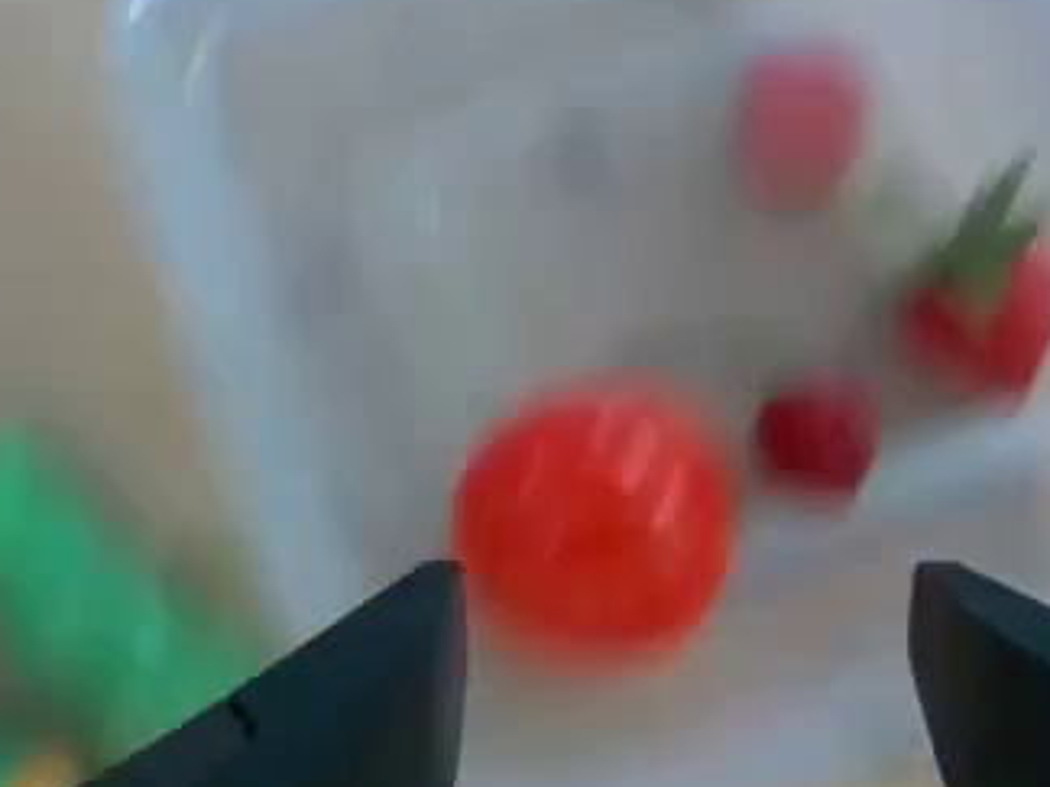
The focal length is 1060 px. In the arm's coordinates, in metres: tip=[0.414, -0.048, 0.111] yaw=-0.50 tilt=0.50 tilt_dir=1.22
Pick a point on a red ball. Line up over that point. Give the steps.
Red ball: pixel (597, 523)
Spot straight below the gripper: (715, 598)
Gap right in the image ≈ -0.021 m
Gap up in the image ≈ 0.014 m
Image right, in the arm's axes = (cos(yaw), sin(yaw)) = (cos(-0.50), sin(-0.50)) = (0.878, -0.479)
Image up, in the arm's axes = (-sin(yaw), cos(yaw)) = (0.479, 0.878)
Move = gap right · image right + gap up · image up = -0.021 · (0.878, -0.479) + 0.014 · (0.479, 0.878) = (-0.012, 0.022) m
Goal = tip + move = (0.414, -0.048) + (-0.012, 0.022) = (0.402, -0.026) m
Length of the move = √((-0.012)² + 0.022²) = 0.025 m
Already lined up (within 0.02 m)? 0.025 ≥ 0.02, so no
